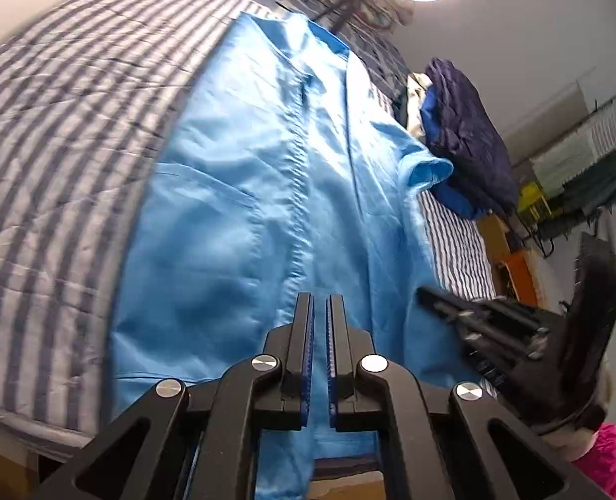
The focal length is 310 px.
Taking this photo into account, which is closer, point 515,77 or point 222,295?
point 222,295

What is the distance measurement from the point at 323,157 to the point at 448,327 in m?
0.242

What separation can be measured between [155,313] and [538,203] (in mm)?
2590

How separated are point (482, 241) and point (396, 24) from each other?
3.227 ft

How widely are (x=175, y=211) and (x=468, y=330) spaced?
0.758ft

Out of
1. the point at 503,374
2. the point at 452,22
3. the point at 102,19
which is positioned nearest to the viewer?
the point at 503,374

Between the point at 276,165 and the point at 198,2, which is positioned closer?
the point at 276,165

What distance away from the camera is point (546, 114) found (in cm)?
167.6

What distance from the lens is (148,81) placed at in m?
0.249

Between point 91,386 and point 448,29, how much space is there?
79.46 inches

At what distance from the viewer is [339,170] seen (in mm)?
364

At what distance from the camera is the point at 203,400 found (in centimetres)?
7.1

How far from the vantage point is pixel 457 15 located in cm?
120.2

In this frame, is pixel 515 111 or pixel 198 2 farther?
pixel 515 111

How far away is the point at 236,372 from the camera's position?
7.7 cm

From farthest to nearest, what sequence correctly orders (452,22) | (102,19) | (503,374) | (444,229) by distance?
(452,22), (444,229), (102,19), (503,374)

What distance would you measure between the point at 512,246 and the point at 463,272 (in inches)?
63.37

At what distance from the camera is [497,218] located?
5.938 feet

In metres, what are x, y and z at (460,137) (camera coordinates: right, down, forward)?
(0.286, -0.208, 0.496)

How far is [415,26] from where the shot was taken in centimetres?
131.6

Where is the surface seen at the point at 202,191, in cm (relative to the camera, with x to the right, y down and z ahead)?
(-8.4, -4.5, 23.0)

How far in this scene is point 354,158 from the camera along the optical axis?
0.409 m

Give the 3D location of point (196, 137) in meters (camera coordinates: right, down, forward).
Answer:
(-0.099, -0.098, 0.244)
